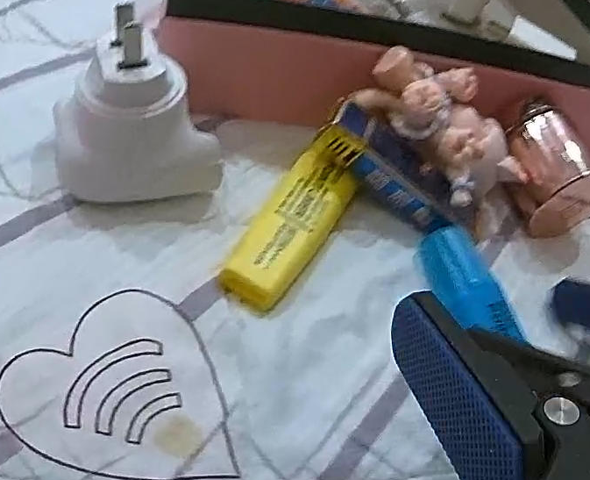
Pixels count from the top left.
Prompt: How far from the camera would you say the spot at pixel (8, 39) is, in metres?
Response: about 0.224 m

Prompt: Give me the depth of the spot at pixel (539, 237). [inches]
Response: about 9.4 in

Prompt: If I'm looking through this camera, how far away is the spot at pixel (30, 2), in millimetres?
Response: about 246 mm

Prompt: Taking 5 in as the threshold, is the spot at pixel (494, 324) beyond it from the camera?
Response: yes

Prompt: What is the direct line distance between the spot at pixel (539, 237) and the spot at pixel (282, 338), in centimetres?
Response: about 14.0 cm

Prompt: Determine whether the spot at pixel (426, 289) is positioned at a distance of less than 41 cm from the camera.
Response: yes

